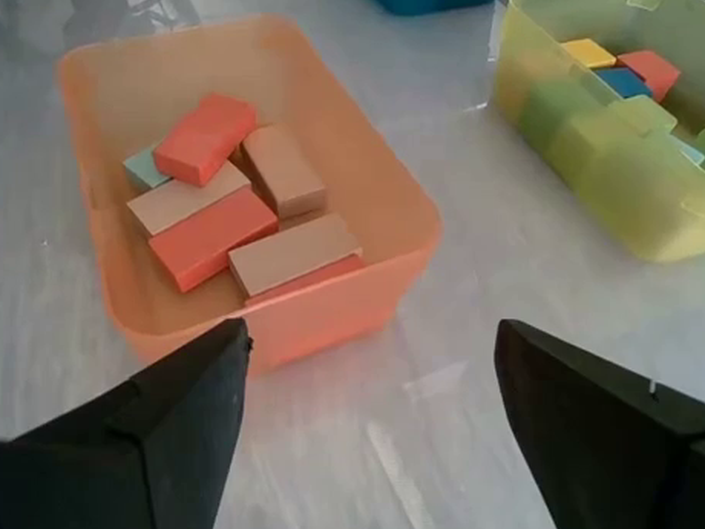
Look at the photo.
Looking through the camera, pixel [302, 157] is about 28 cm away.
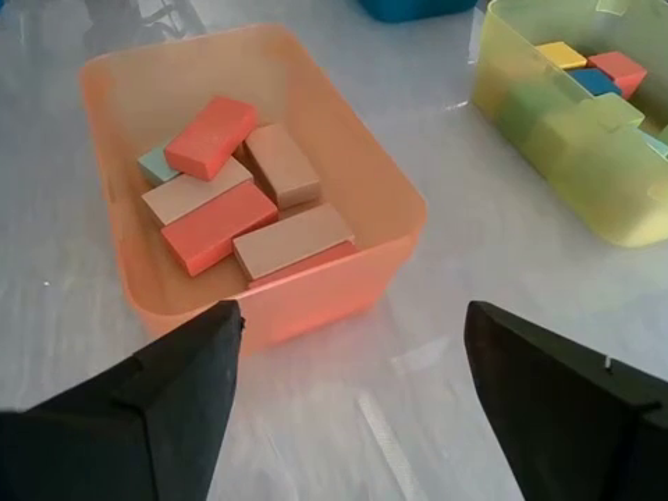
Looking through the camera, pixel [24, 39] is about 38 cm away.
